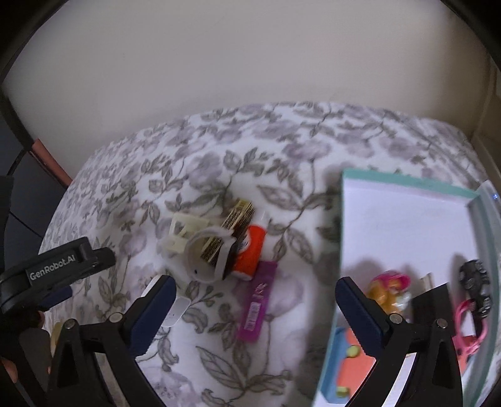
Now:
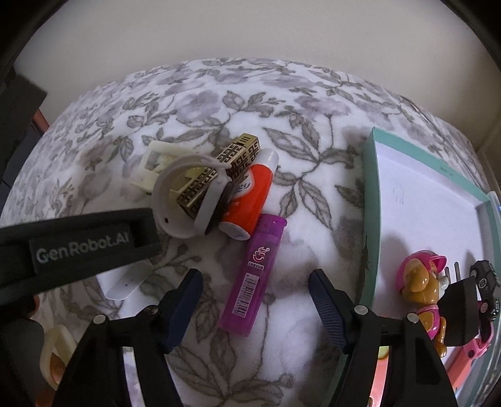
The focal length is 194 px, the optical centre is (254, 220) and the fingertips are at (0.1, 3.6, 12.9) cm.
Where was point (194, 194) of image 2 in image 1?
[212, 252]
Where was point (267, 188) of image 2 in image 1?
[261, 242]
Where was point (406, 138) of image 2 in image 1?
[384, 162]
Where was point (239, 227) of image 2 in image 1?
[244, 273]
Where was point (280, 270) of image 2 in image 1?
[275, 298]
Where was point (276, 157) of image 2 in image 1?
[267, 215]
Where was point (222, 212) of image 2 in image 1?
[231, 264]
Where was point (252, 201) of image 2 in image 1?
[250, 254]
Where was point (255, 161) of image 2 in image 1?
[251, 221]
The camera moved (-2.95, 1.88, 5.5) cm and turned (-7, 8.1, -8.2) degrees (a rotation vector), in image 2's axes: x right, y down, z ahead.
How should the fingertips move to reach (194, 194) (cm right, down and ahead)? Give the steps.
Same point in image 1: (212, 252)
Lens distortion: too large to triangulate
Depth by eye ≈ 12.4 cm
Right of the camera ≈ -4.0 cm
Down from the camera ≈ -1.7 cm
From the fingertips = (right, down, depth) - fingertips = (-4.0, -1.7, 12.4) - (0.1, 3.6, 12.9) = (-4.1, -5.3, -0.5) cm
Is that point where the fingertips would close? no
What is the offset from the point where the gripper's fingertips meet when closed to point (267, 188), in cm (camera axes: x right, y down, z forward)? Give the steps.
Same point in image 1: (261, 242)
Lens distortion: small
Without the rotation = (261, 242) rotated by (7, -8.1, 8.2) degrees = (232, 217)
Parallax in x = 232 - 267 = -35 px
Pixels from centre = 232 - 254 = -22 px
Depth = (focal length · move right - pixels from centre · move ahead) / parallax = (194 · (-2.95) - (-22) · 5.5) / (-35) = (-572.3 - (-121)) / (-35) = -451.3 / (-35) = 12.9 cm
Right of the camera = (x - centre x) · depth / focal length = (267 - 254) · 12.9 / 194 = 0.9 cm
Down from the camera = (y - centre y) · depth / focal length = (188 - 220) · 12.9 / 194 = -2.1 cm
From the fingertips = (right, down, depth) - fingertips = (0.9, -2.1, 12.9) - (0.1, 3.6, 12.9) = (0.8, -5.7, 0.0) cm
Is that point where the fingertips would close? no
